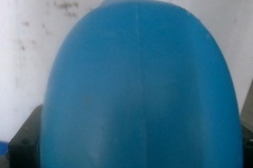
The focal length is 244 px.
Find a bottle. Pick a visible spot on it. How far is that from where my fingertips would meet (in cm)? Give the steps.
Where the fingertips would meet: at (122, 118), depth: about 11.4 cm
Bottle: at (139, 119), depth: about 6.5 cm
Forward = object depth - fingertip depth = 6.5 - 11.4 = -4.9 cm
Right of the fingertips: about 0.0 cm
Down from the fingertips: about -0.3 cm
Distance = sqrt(forward^2 + right^2 + down^2) = sqrt((-4.9)^2 + 0.0^2 + (-0.3)^2) = 4.9 cm
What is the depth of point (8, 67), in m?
0.332
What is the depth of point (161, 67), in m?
0.068
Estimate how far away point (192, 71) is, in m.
0.068
